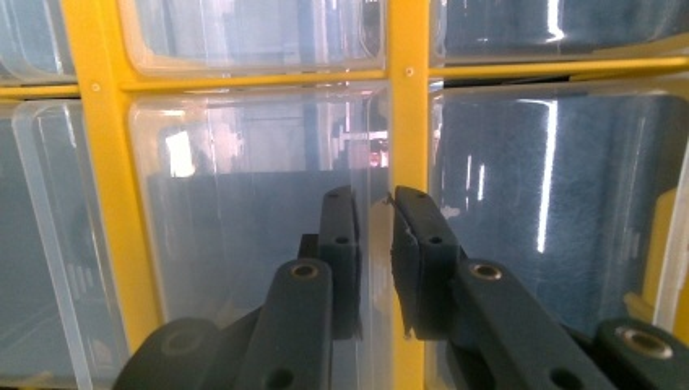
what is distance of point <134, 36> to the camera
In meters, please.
It's roughly 0.096 m from the lens.

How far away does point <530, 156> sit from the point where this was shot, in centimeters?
I'd estimate 10.1 cm.

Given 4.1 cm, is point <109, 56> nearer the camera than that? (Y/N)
N

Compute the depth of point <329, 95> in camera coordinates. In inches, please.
The camera is 3.5 in from point <329, 95>.

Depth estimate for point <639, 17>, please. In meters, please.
It's about 0.107 m away.

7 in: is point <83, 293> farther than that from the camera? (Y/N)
N

